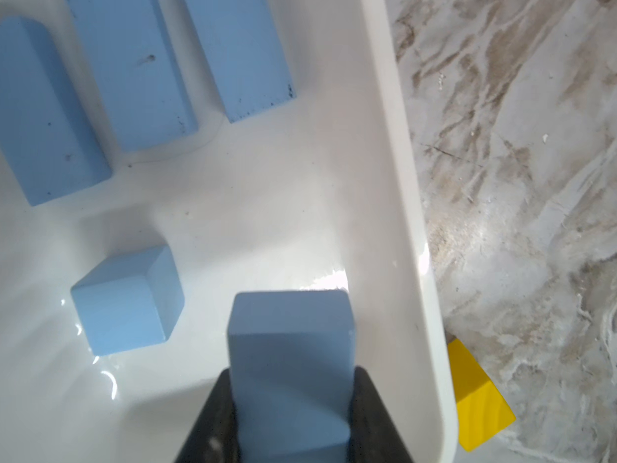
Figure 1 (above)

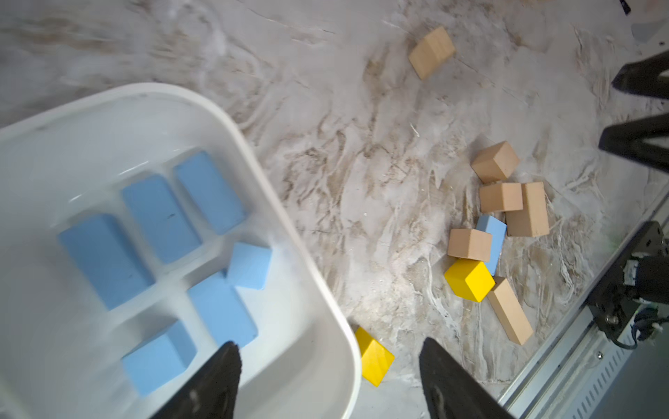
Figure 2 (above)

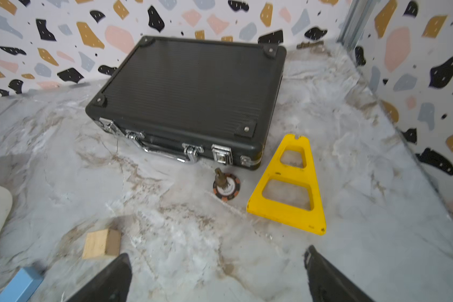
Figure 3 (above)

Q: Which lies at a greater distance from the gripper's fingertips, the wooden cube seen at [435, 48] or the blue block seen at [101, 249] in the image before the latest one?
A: The wooden cube.
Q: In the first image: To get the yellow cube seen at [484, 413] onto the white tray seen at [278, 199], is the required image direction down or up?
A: Up.
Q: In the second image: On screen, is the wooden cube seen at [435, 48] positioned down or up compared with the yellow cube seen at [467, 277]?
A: Up.
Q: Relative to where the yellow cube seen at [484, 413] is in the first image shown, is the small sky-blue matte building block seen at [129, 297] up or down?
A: Up.
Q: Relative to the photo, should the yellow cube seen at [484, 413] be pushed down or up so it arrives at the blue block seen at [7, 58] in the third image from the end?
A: Up.
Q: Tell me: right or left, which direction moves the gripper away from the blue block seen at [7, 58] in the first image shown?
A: Right.
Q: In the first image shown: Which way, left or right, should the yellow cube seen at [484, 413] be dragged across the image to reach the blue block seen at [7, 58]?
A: Left.
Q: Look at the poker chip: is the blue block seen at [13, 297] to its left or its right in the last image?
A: Left.
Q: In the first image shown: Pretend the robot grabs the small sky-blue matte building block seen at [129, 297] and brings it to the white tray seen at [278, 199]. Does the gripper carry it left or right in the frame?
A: Right.
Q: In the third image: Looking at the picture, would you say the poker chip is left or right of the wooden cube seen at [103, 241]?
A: Right.
